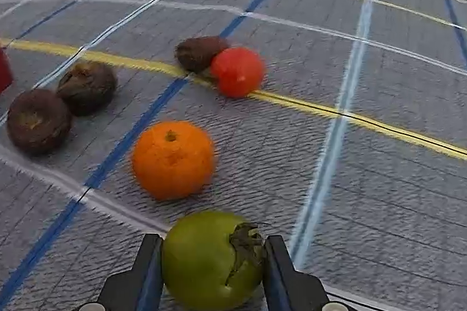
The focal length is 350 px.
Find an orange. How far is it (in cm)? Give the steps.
Position in the image: (173, 155)
Edges: (132, 160), (214, 160)
Span in the image = 214 - 132 = 82 px
Real span ≈ 3.6 cm
Depth = focal length × real span / span in the image = 350 × 3.6 / 82 = 15.4 cm
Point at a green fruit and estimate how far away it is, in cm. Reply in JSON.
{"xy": [214, 255], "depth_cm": 10.4}
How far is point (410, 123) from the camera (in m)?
0.192
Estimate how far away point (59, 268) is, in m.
0.139
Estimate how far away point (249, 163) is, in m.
0.176
